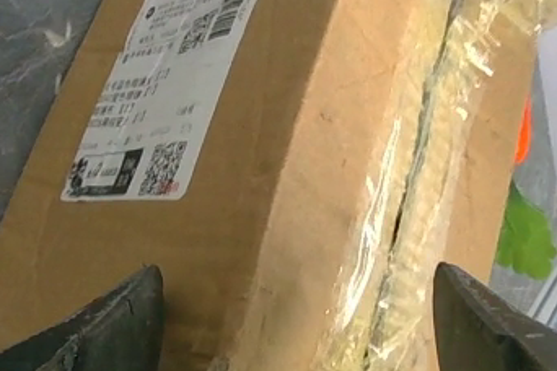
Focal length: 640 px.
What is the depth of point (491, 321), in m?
0.107
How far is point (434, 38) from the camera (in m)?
0.194
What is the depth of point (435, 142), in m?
0.195
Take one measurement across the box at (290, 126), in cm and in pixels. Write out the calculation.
True size: about 16.9 cm
Endpoints: (70, 69), (510, 183)
Size in the image = sqrt((510 - 70)^2 + (183 - 69)^2) = 455 px
